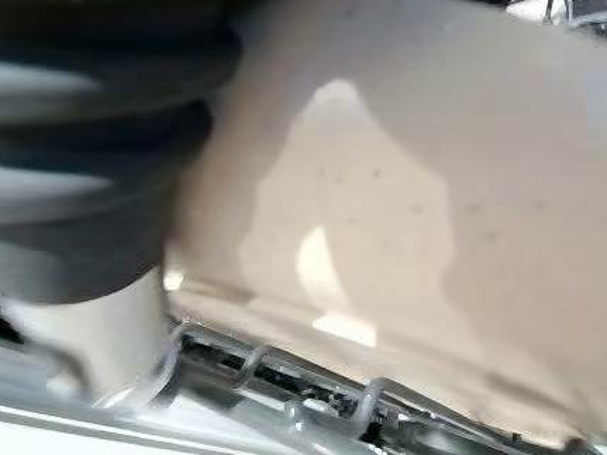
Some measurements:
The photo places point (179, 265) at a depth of 9.2 cm.
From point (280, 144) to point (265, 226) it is 1.7 cm.
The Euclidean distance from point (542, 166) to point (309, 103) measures 3.9 cm.
